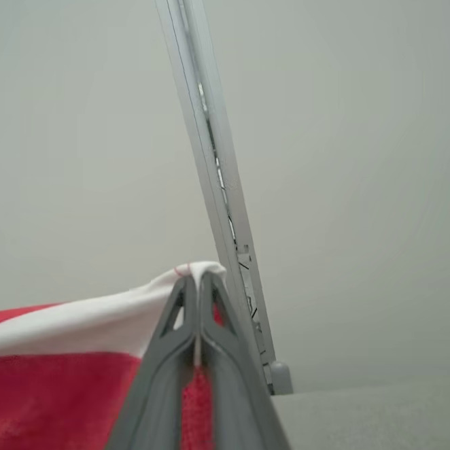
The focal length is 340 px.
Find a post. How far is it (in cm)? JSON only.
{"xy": [214, 187], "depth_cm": 58.4}
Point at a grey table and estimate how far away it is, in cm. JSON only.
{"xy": [438, 419], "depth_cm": 32.5}
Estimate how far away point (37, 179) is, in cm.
65.7
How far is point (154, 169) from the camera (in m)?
0.600
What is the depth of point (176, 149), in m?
0.583
